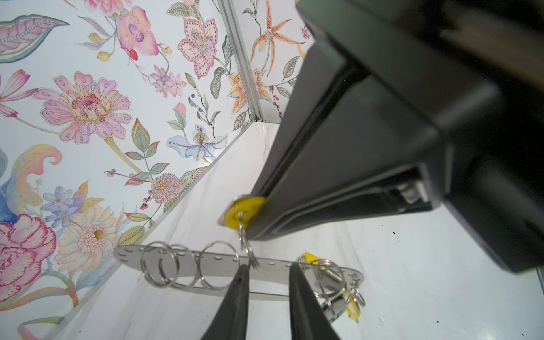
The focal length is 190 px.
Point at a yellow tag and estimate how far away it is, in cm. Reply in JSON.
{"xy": [248, 206], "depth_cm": 8.0}
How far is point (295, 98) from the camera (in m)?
0.067
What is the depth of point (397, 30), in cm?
4.2
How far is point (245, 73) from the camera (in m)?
0.758
